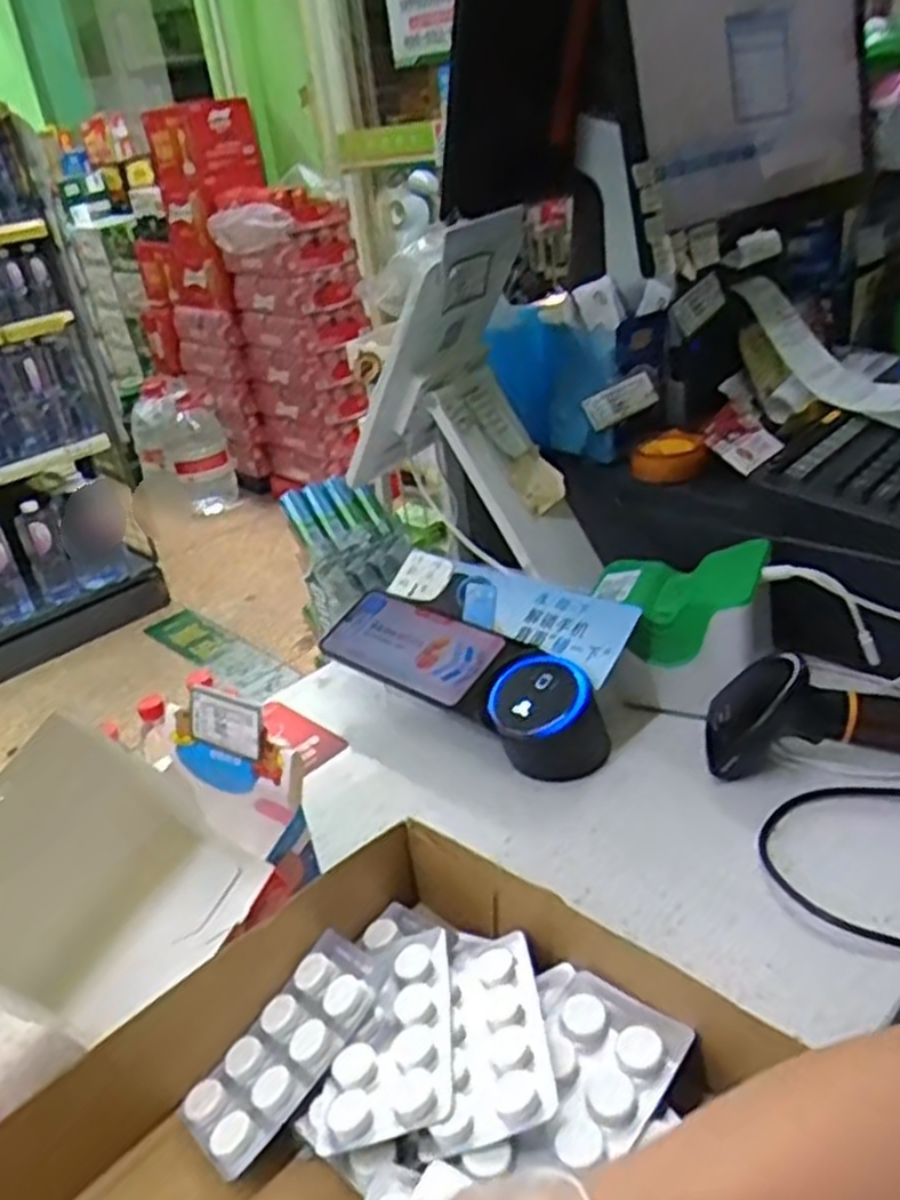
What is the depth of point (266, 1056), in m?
0.439
